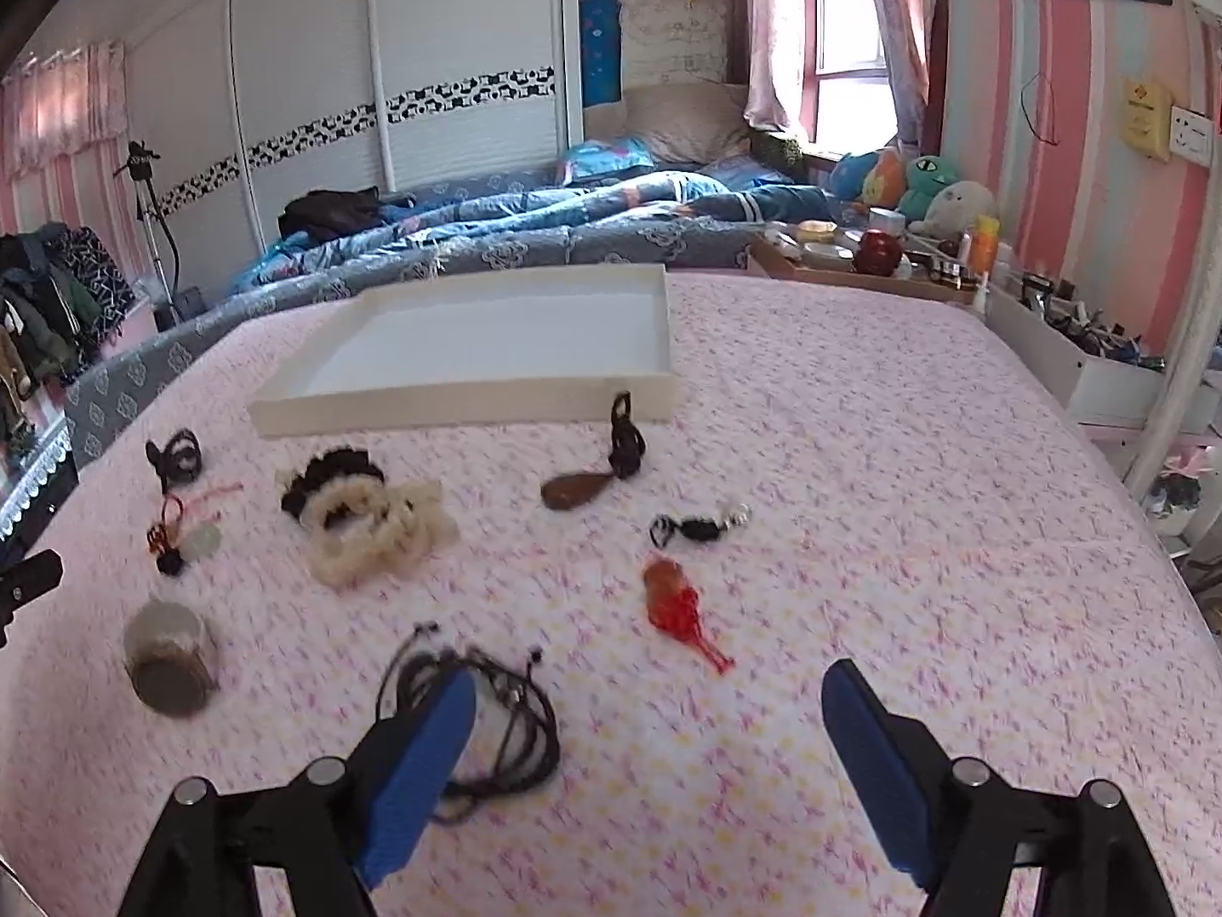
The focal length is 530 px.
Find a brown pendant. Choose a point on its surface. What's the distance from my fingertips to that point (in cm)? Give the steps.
Where the fingertips would meet: at (650, 666), depth ~ 12.9 cm
Brown pendant: at (570, 490), depth ~ 27.9 cm
Ahead = object depth - fingertip depth = 27.9 - 12.9 = 15.0 cm
Right of the fingertips ~ -4.1 cm
Down from the fingertips ~ -5.3 cm
Distance = sqrt(ahead**2 + right**2 + down**2) = sqrt(15.0**2 + (-4.1)**2 + (-5.3)**2) = 16.4 cm
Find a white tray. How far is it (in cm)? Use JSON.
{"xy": [509, 345], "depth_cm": 42.0}
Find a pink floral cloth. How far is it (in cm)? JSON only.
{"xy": [698, 898], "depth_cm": 14.0}
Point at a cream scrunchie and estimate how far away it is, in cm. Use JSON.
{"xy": [400, 525], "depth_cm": 23.6}
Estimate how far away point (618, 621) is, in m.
0.226
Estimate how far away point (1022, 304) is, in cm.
57.0
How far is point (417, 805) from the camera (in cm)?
7.0
